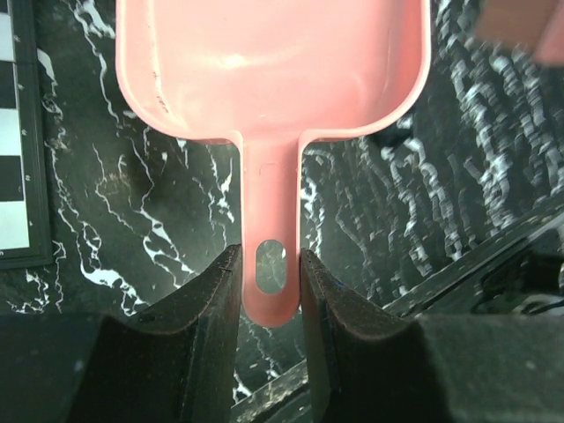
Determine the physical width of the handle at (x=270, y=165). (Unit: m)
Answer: About 0.023 meters
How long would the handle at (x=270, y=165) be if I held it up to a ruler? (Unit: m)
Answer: About 0.074 meters
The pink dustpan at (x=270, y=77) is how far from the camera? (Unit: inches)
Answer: About 6.5 inches
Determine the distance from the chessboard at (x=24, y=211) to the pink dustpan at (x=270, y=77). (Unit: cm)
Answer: About 22.5 centimeters
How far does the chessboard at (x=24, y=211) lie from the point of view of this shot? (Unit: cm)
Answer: About 26.4 centimeters
